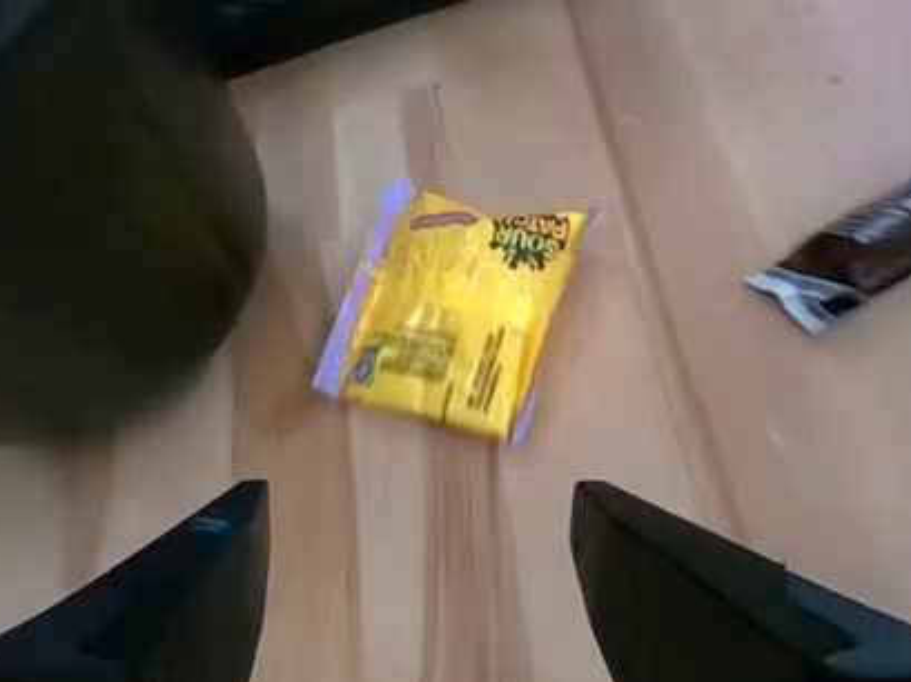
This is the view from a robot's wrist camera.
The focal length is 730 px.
**To shove the dark candy bar toward the middle of the image, which side of it do you press on, left or right?**
Right.

**From the camera's view, to which side is the dark candy bar displaced from the gripper, left or right?**
Right.

